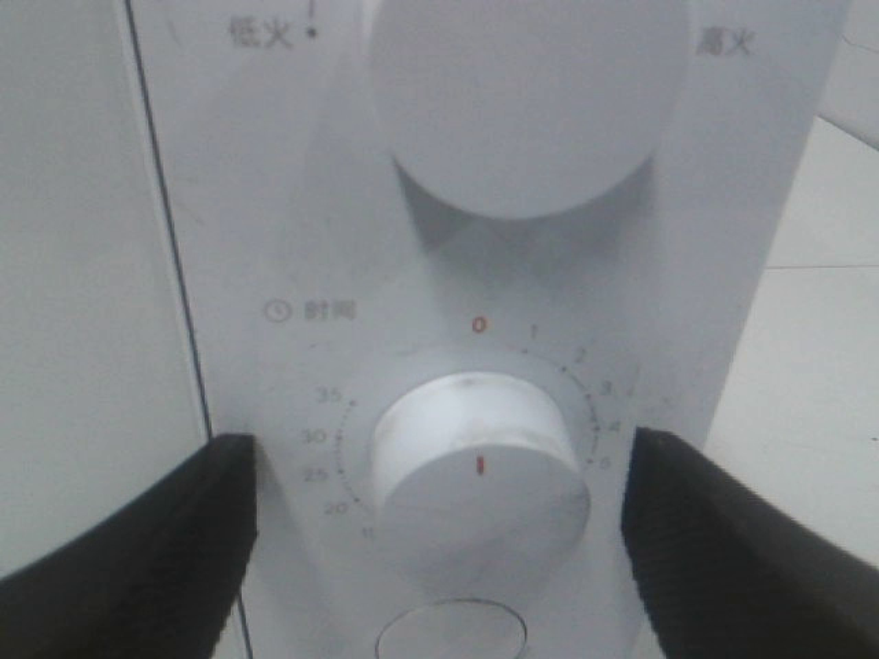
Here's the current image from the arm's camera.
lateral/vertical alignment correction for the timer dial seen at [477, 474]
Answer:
Right: 0.006 meters, up: 0.007 meters
